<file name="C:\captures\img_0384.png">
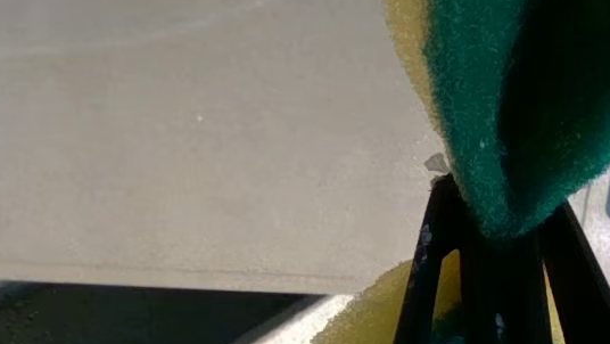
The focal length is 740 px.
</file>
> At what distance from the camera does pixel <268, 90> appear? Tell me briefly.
Roughly 366 millimeters from the viewpoint.
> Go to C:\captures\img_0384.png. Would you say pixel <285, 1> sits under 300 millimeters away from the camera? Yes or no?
no
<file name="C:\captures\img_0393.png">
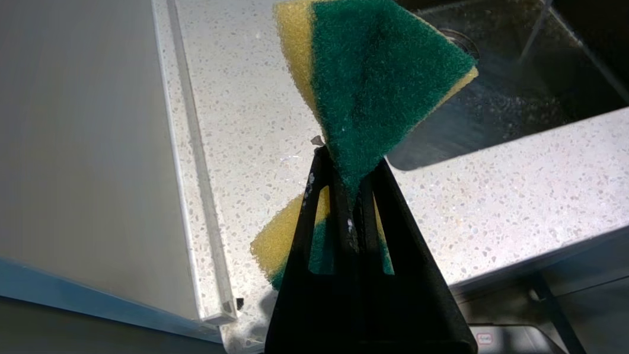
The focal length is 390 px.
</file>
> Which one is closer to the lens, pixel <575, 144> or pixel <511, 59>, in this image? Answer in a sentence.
The closer one is pixel <575, 144>.
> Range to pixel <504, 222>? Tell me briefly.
Estimated at 315 millimeters.
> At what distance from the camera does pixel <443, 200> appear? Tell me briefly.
Depth: 325 millimeters.
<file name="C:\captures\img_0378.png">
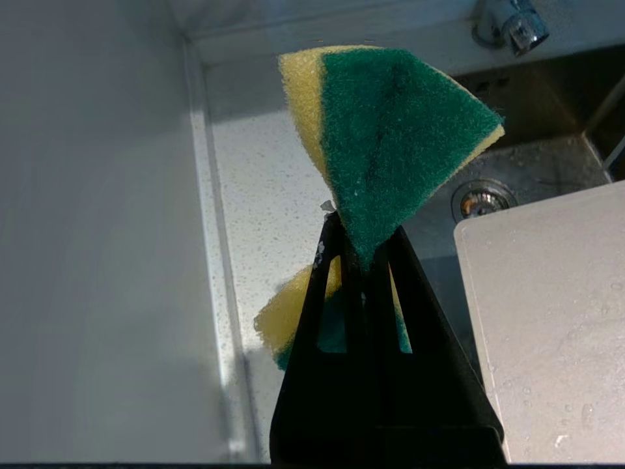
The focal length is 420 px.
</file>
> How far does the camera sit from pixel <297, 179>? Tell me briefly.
Roughly 531 millimeters.
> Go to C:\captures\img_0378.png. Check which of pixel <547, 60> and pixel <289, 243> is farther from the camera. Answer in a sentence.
It would be pixel <547, 60>.
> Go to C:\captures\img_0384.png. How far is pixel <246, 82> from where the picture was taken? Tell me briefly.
365 millimeters.
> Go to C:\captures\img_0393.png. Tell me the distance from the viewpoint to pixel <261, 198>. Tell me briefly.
343 millimeters from the camera.
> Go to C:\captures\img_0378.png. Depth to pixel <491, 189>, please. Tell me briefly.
Estimated at 757 millimeters.
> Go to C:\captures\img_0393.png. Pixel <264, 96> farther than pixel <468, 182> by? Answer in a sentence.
The gap is 56 millimeters.
